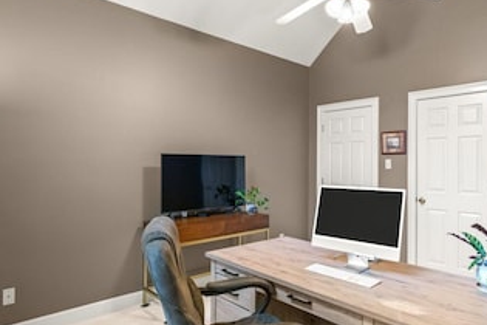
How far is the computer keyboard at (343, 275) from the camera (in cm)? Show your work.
Opposite edges: (309, 265), (378, 284)
Physical size ≈ 35.5 cm
Apparent size = √((378 − 309)² + (284 − 265)²) = 72 px
Focal length ≈ 380 px
Depth = focal length × physical size / apparent size = 380 × 35.5 / 72 = 187.4 cm
